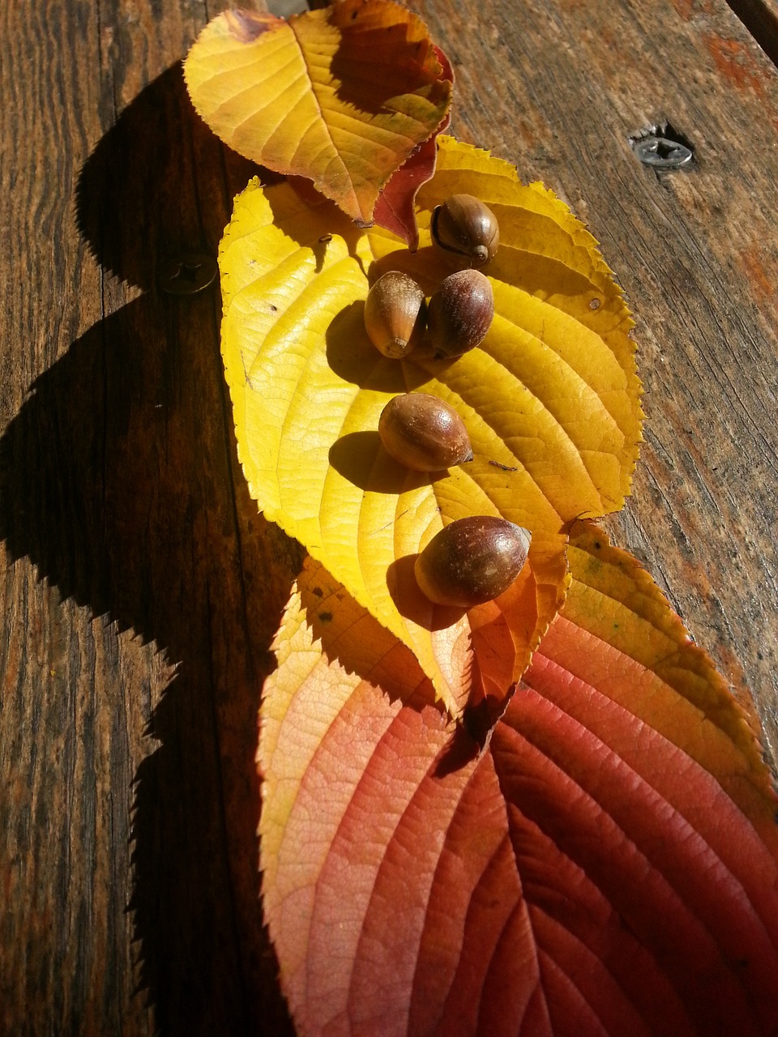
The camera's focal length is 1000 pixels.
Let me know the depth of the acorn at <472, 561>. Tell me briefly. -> The acorn at <472, 561> is at a depth of 150 millimeters.
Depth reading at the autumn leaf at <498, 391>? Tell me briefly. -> The z-distance from the camera to the autumn leaf at <498, 391> is 177 millimeters.
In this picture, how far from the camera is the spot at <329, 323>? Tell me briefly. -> The distance between the lens and the spot at <329, 323> is 179 millimeters.
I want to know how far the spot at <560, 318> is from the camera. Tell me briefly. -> The spot at <560, 318> has a depth from the camera of 178 millimeters.
